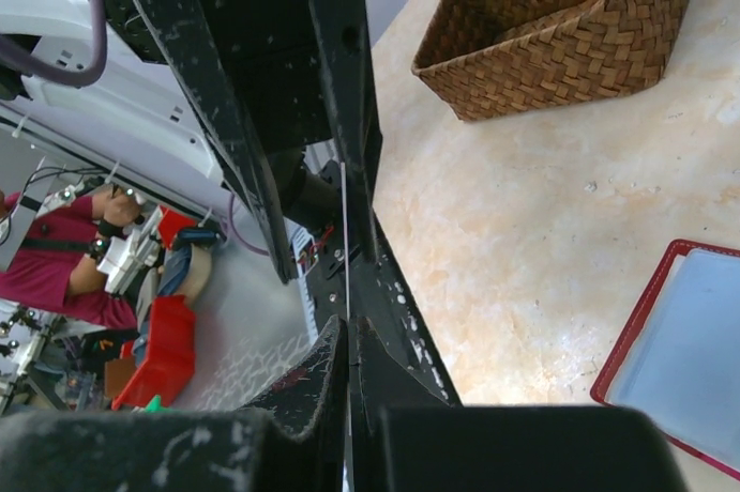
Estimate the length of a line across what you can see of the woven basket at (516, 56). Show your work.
Actual span ≈ 20.3 cm
Edge pixels: (413, 60), (667, 60)
Span in pixels = 667 - 413 = 254 px
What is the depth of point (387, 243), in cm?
48.5
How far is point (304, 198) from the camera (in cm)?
54.4
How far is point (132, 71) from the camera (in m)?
0.444
